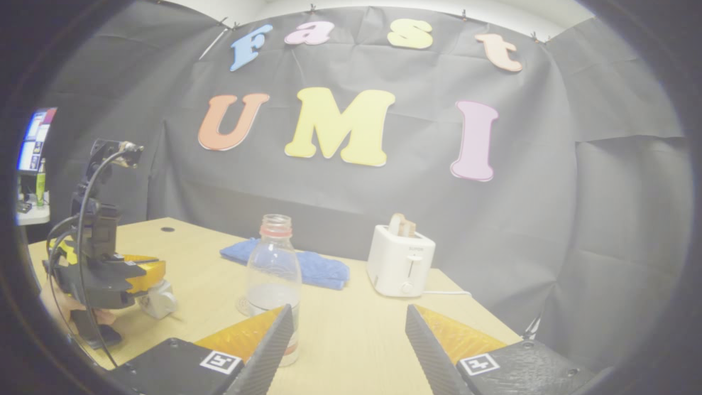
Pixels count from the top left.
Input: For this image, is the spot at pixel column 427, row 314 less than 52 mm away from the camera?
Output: No
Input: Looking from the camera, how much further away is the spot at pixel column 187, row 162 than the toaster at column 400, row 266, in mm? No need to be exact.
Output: Looks like 394 mm.
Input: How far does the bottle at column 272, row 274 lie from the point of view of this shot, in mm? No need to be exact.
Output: It's 197 mm away.
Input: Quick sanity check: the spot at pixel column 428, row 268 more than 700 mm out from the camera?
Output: No
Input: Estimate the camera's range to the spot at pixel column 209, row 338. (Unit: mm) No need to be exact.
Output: The camera is 78 mm from the spot at pixel column 209, row 338.
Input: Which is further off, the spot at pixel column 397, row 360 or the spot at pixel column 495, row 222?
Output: The spot at pixel column 495, row 222, by depth.
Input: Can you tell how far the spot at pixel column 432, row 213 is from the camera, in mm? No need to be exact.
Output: Somewhere near 687 mm.
